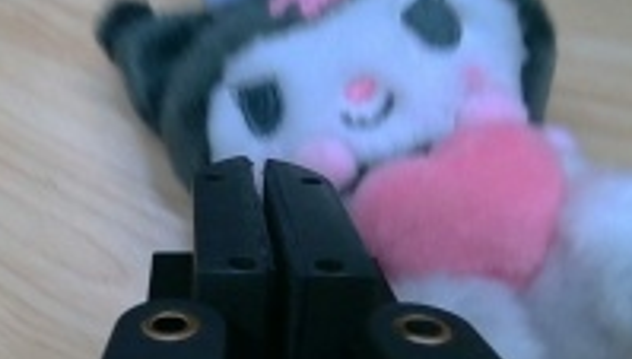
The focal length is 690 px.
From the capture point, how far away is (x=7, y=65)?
0.180m

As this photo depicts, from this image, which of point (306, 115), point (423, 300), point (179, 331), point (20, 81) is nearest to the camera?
point (179, 331)

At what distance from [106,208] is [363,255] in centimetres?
9.3

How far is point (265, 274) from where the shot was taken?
7.5 cm

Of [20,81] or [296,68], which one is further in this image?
[20,81]

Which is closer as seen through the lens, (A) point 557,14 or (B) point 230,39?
(B) point 230,39

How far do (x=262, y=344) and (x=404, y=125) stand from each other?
1.94 inches

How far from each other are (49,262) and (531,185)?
0.100m

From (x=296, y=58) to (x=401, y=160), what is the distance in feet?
0.100

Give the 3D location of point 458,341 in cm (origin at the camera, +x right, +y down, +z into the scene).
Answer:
(1.4, 1.6, 7.1)

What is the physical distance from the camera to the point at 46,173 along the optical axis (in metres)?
0.159

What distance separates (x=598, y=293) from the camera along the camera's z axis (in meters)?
0.091

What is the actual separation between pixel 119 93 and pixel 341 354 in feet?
0.392

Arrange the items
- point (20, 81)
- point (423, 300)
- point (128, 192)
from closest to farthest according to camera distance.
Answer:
point (423, 300) → point (128, 192) → point (20, 81)

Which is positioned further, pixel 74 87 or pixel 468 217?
pixel 74 87

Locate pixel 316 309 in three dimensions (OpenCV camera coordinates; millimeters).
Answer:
(0, 14, 74)

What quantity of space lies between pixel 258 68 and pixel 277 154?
0.057ft

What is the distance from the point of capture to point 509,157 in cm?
10.0

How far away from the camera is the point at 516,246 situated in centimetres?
9.4

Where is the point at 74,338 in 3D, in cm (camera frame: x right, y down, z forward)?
(-4.9, 3.2, 13.4)

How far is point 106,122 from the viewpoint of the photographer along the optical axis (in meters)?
0.169

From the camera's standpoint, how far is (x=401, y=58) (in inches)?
4.59

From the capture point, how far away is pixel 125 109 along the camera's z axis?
0.561ft
